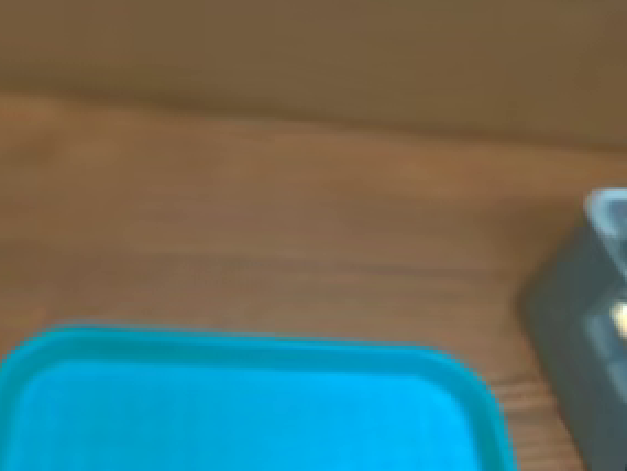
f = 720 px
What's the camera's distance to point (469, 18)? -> About 22.7 inches
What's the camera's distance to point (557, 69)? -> About 24.5 inches
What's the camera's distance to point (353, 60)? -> About 23.5 inches
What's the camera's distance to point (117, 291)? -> About 18.4 inches
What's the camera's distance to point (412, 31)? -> About 22.9 inches
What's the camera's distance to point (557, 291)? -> About 19.3 inches
